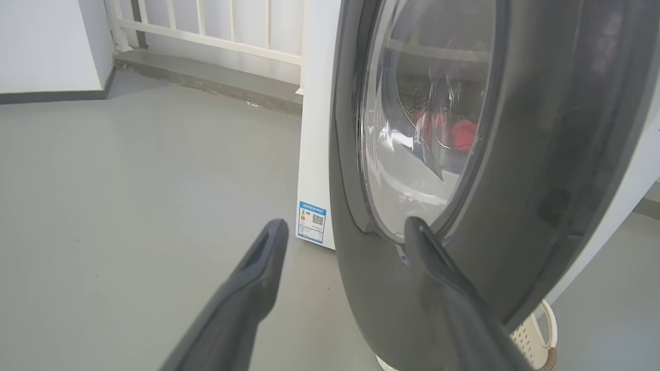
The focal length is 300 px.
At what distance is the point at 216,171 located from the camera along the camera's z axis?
34.99 inches

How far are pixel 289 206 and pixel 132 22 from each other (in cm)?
135.0

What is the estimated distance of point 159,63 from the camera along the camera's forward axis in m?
1.45

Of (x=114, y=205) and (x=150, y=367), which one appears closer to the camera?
(x=150, y=367)

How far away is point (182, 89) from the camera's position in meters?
1.37

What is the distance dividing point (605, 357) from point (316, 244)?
0.68 m

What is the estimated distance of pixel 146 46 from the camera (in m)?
1.58

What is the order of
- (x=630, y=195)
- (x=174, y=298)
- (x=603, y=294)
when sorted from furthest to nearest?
(x=603, y=294) > (x=174, y=298) > (x=630, y=195)

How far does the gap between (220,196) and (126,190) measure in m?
0.23

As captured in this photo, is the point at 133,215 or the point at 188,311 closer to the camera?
the point at 188,311

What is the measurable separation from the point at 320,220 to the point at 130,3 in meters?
1.52

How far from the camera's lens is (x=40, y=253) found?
591 millimetres

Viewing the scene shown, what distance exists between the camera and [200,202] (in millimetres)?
774

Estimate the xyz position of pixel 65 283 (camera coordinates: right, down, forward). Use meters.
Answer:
(-0.485, 0.179, 0.549)

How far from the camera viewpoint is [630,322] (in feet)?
2.15

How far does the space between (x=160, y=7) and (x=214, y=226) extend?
4.149 ft

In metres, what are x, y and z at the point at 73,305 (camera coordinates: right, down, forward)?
(-0.447, 0.210, 0.518)

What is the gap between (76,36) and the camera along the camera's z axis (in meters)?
1.16

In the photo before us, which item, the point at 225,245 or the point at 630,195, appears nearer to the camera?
the point at 630,195

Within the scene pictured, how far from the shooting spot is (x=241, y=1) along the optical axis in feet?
4.25

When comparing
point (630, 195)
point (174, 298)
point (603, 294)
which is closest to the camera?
point (630, 195)

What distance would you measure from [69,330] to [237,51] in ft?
3.99

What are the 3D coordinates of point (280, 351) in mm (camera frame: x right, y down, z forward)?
(-84, 286, 505)
